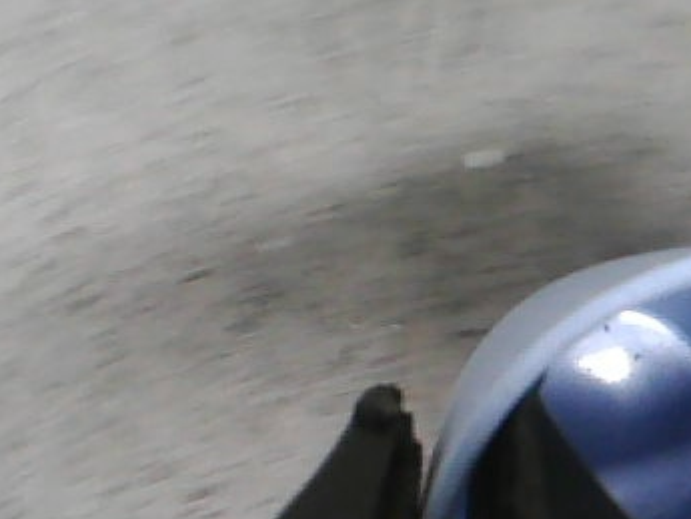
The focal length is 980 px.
The spot at (311,141) is at a depth of 229 millimeters.
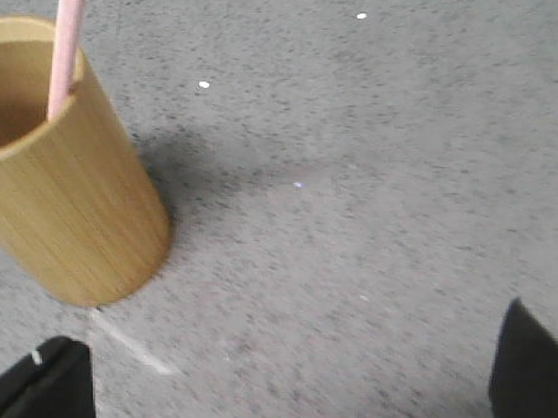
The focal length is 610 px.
The spot at (26,182) is at a depth of 240 millimeters.
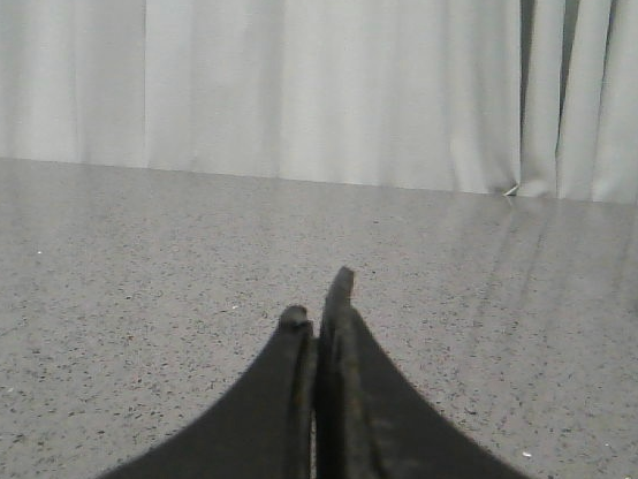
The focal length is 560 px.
The spot at (255,68) is at a depth of 747 millimeters.
